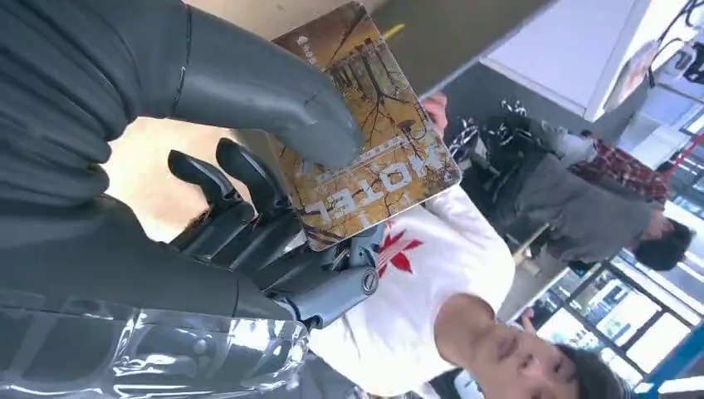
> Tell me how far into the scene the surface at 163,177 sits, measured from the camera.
approx. 18.2 in
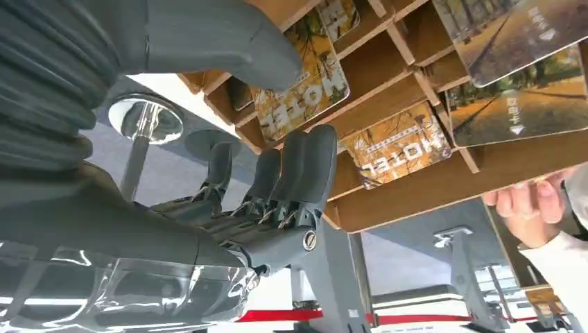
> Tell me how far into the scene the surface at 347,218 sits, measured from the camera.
approx. 9.0 in
